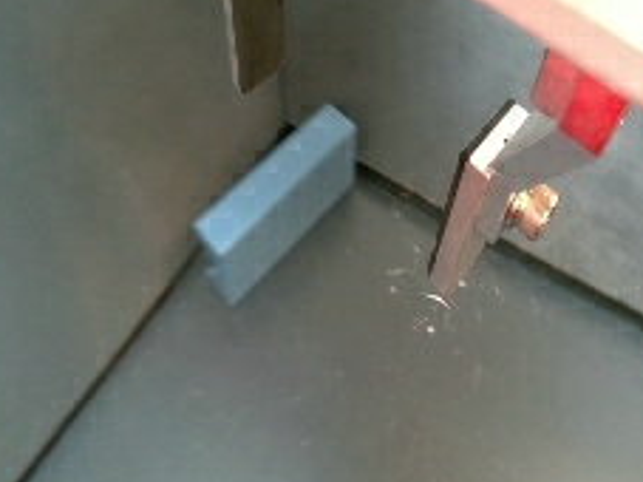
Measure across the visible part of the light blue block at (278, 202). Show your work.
Physical span ≈ 4.1 cm
Edges: (249, 173), (303, 227)
Span in pixels = √((303 − 249)² + (227 − 173)²) = 76 px
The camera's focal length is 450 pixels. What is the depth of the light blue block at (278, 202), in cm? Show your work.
Depth = focal length × physical span / span in pixels = 450 × 4.1 / 76 = 24.3 cm
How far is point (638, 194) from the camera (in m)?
0.227
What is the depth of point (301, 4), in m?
0.299
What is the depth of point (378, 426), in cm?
21.6
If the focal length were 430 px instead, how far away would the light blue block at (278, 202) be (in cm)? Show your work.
Depth = focal length × physical span / span in pixels = 430 × 4.1 / 76 = 23.2 cm
